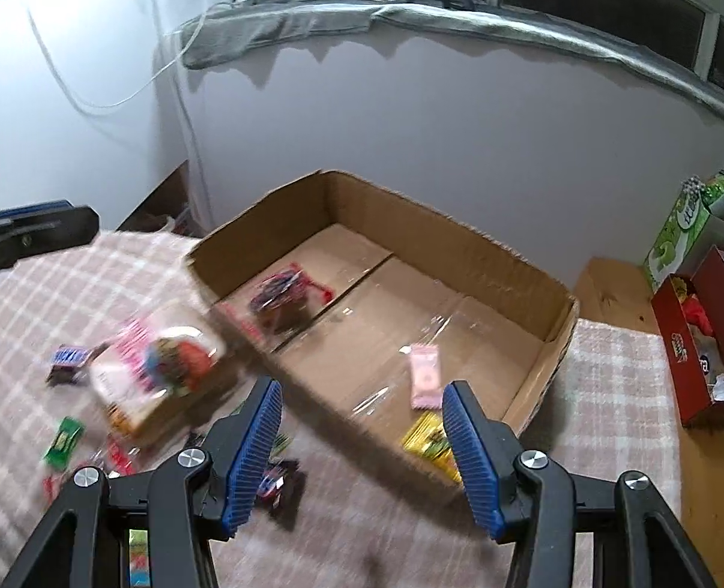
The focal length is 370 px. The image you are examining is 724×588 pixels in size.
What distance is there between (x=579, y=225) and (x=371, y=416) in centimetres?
66.2

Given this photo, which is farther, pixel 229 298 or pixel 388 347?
pixel 229 298

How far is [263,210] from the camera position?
12.18 inches

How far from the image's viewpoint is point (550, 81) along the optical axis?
0.487 meters

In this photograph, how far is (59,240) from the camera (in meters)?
0.119

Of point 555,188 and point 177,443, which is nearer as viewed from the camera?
point 177,443

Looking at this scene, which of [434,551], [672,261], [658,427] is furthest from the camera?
[672,261]

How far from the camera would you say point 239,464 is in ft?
0.239

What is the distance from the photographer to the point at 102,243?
0.374 metres

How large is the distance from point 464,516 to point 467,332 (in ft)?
0.458

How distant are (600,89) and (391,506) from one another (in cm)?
67.0

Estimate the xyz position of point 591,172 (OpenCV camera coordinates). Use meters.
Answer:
(0.436, -0.231, 0.580)

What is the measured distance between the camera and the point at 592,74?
44.9cm

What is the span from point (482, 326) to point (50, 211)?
0.965ft

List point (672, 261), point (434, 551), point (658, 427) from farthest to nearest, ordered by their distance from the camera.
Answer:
1. point (672, 261)
2. point (658, 427)
3. point (434, 551)

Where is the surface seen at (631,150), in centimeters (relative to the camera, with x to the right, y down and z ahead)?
(50.4, -26.6, 51.7)

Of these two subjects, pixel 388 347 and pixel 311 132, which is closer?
pixel 388 347

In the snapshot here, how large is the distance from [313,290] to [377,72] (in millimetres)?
471

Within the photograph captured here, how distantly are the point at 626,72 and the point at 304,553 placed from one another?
2.481 ft

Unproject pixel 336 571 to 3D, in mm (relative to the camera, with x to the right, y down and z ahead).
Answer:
(-15, 164, 174)

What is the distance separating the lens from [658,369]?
0.815 ft

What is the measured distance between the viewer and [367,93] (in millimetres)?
590

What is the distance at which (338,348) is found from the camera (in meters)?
0.278
